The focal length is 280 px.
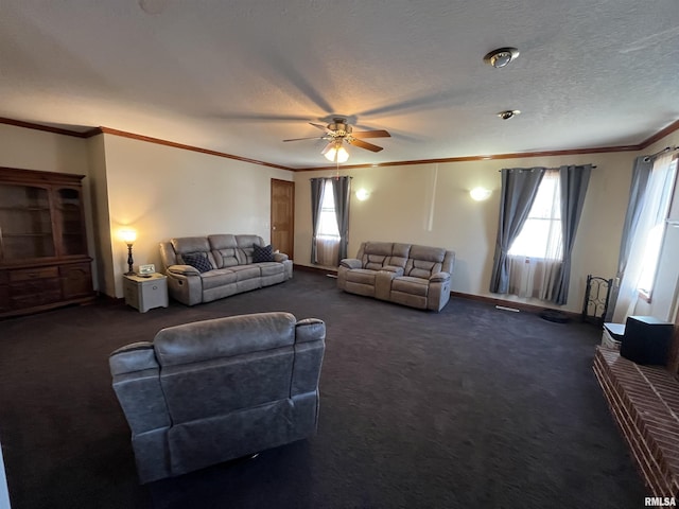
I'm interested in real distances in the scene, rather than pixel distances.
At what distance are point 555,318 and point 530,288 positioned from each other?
0.57 metres

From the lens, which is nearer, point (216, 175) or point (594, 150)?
point (594, 150)

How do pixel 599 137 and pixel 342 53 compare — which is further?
pixel 599 137

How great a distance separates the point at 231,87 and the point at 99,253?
3.83 m

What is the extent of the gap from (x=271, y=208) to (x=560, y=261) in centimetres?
567

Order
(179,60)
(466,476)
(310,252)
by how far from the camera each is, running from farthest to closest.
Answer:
(310,252), (179,60), (466,476)

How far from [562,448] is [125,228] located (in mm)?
5466

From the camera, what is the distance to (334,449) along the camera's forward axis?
6.02 feet

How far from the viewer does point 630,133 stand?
332 centimetres

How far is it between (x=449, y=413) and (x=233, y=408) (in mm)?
1627

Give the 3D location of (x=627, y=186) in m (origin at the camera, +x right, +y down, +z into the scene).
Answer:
(4.01, -0.95, 3.96)

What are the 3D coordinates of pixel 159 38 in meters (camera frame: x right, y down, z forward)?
(-1.11, -1.33, 1.75)

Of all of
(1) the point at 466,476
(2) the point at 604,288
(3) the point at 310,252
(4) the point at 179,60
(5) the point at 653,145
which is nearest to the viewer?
(1) the point at 466,476

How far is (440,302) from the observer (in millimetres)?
4441

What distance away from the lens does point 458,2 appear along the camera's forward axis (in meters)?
1.38

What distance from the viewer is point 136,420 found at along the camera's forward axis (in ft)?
4.46

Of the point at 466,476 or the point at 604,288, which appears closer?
the point at 466,476

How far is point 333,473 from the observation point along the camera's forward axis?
5.46ft

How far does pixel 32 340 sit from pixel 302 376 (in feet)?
11.2

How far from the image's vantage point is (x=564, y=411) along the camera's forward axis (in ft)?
7.39

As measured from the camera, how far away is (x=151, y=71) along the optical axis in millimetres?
2170

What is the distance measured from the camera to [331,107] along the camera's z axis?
2752 mm

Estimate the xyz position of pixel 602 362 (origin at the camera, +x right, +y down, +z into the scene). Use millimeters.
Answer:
(2430, 996, 2633)
